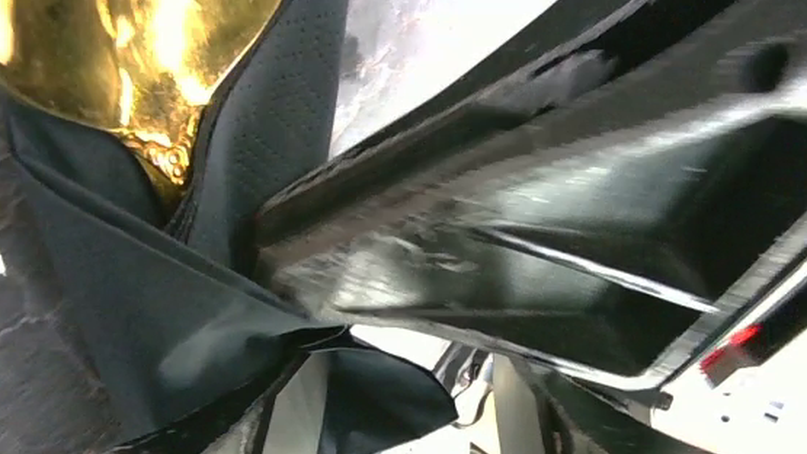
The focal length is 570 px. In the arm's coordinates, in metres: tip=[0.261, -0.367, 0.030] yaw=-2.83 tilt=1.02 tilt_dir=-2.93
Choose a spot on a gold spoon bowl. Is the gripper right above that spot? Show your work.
Gold spoon bowl: pixel (114, 24)
Where the gripper would land: (323, 299)
Offset right in the picture ≈ -0.025 m
Offset up in the picture ≈ 0.096 m
Picture right, in the arm's axes = (cos(yaw), sin(yaw)) = (cos(-2.83), sin(-2.83)) = (-0.952, -0.307)
Picture up, in the arm's axes = (-sin(yaw), cos(yaw)) = (0.307, -0.952)
Move = offset right × picture right + offset up × picture up = -0.025 × (-0.952, -0.307) + 0.096 × (0.307, -0.952) = (0.053, -0.084) m
New position = tip + move = (0.261, -0.367) + (0.053, -0.084) = (0.314, -0.451) m
Length of the move = √(0.053² + (-0.084)²) = 0.099 m
Lined up (within 0.02 m)? 0.099 ≥ 0.02, so no
